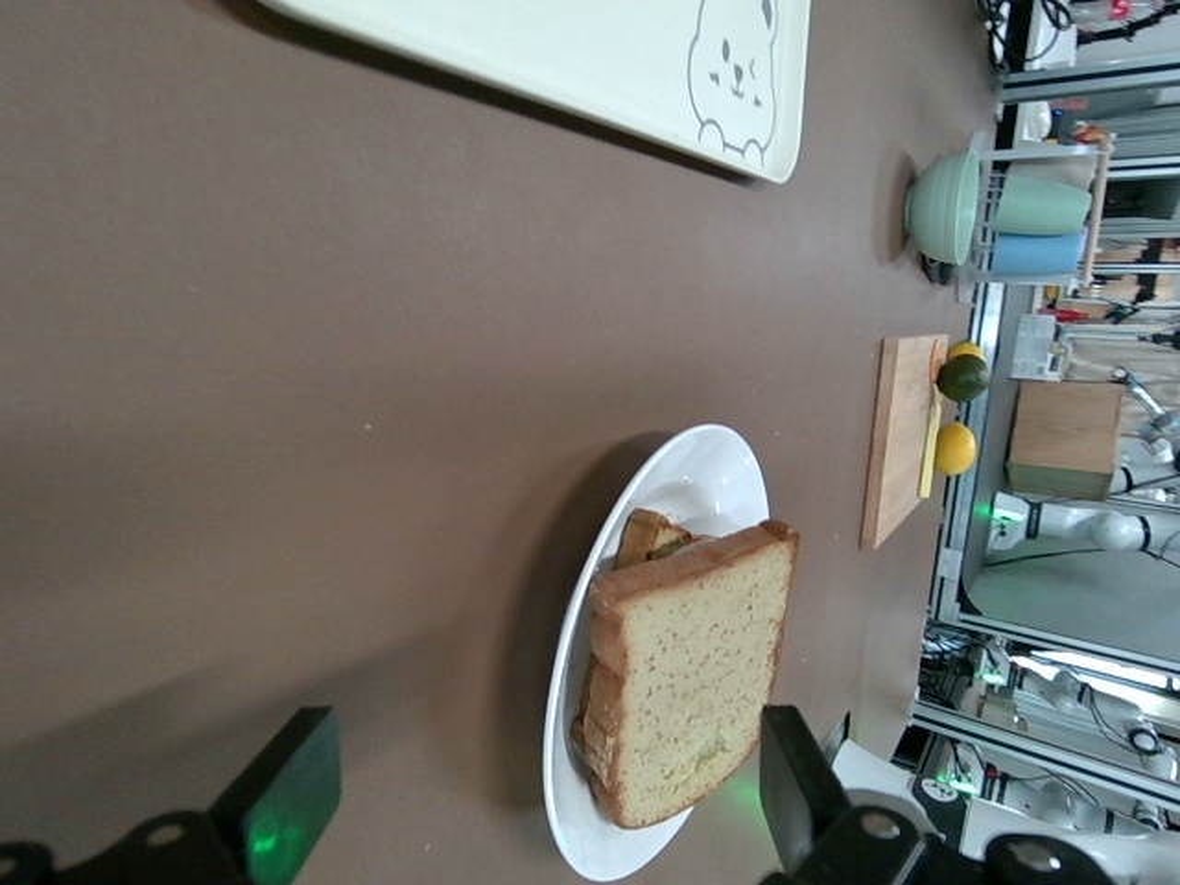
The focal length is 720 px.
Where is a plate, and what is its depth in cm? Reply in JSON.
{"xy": [703, 480], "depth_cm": 38.0}
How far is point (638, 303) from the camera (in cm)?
33.7
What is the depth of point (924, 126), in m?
0.78
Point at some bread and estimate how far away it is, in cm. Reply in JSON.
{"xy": [686, 627], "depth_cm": 31.1}
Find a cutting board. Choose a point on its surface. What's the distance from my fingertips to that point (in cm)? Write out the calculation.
Where the fingertips would meet: pixel (551, 720), depth ≈ 16.4 cm
Cutting board: pixel (904, 382), depth ≈ 81.3 cm
Forward = object depth − fingertip depth = 81.3 − 16.4 = 64.9 cm
Right of the fingertips ≈ 36.2 cm
Down from the fingertips ≈ -14.0 cm
Total distance = √(forward² + right² + down²) = √(64.9² + 36.2² + (-14.0)²) = 75.6 cm
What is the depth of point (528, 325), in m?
0.27
